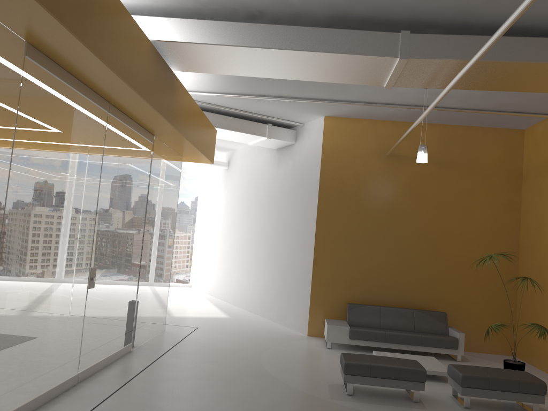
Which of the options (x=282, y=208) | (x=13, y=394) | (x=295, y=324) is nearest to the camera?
(x=13, y=394)

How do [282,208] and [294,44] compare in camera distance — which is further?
[282,208]

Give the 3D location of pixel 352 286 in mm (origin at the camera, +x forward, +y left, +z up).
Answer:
(9524, -1584, -1616)

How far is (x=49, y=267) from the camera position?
4632mm

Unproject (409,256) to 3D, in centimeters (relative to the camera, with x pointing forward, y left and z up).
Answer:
(951, -272, -101)

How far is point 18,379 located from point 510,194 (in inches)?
352

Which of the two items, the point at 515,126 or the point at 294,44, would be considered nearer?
the point at 294,44

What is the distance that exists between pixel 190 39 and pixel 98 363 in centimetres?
414

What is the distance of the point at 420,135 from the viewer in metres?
9.70

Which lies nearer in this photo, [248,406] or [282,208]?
[248,406]

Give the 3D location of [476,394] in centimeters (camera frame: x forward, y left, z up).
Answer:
(572, -243, -228)

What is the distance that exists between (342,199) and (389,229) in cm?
110

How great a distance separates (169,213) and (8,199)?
4.67 m

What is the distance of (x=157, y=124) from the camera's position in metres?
6.61

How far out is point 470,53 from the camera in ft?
17.6

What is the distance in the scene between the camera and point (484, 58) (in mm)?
5358

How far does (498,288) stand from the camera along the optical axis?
9.36 meters

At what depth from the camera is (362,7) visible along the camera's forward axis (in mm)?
5337

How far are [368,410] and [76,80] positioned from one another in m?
4.76

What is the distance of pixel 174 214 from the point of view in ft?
29.1

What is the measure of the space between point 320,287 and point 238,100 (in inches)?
160

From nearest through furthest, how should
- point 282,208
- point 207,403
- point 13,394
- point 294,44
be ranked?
1. point 13,394
2. point 207,403
3. point 294,44
4. point 282,208

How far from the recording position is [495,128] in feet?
31.6
